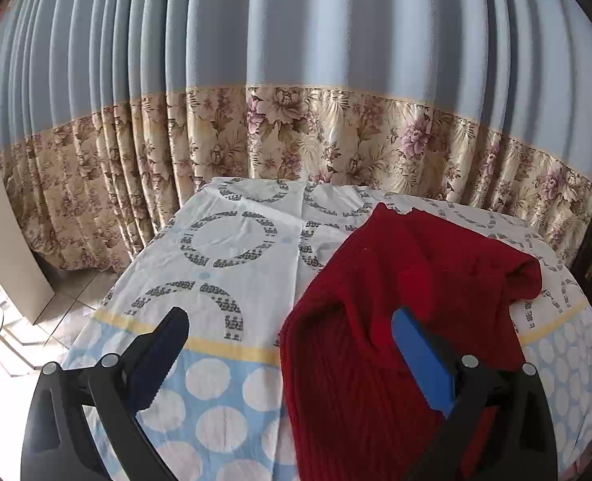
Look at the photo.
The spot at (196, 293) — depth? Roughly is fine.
around 31 centimeters
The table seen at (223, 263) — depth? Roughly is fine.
around 36 centimeters
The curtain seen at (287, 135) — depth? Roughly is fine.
around 74 centimeters
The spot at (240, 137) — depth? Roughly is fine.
around 78 centimeters
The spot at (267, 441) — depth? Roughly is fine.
around 17 centimeters
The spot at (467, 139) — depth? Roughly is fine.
around 57 centimeters
